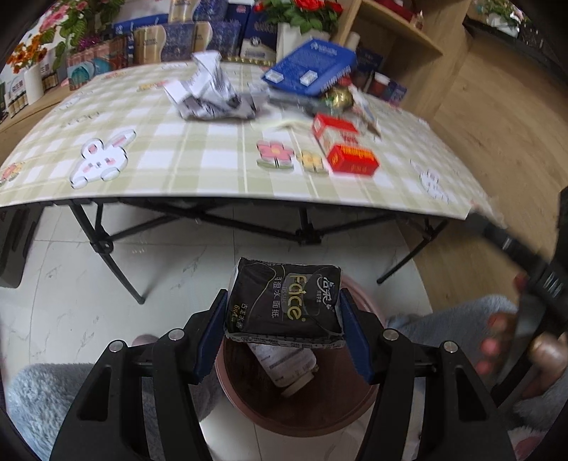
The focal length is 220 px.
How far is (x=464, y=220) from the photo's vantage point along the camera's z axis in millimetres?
288

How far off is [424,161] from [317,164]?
11.71 inches

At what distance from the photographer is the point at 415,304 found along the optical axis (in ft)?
2.477

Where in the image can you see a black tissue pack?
(284, 298)

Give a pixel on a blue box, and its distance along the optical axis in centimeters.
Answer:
(309, 67), 30.1 centimeters

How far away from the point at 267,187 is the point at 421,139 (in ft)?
1.772

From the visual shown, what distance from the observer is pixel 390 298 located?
0.746 m

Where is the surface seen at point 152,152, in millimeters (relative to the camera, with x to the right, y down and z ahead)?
(-132, -85, 183)

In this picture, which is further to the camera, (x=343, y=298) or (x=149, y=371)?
(x=343, y=298)

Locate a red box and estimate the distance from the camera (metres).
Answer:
[344,149], 0.221 metres

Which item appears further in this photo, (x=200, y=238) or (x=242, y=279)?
(x=200, y=238)

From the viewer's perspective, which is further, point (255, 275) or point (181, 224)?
point (181, 224)

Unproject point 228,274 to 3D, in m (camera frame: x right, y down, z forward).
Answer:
(-0.167, 0.119, 0.656)

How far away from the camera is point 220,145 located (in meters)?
0.212

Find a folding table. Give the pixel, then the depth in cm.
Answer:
[213,170], 18.7 cm

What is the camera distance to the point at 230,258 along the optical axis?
0.688 metres

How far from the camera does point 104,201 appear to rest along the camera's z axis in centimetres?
14.5

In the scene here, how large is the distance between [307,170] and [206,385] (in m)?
0.411

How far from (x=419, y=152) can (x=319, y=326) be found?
462 mm

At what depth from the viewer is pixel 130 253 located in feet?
1.955

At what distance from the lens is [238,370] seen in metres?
0.356
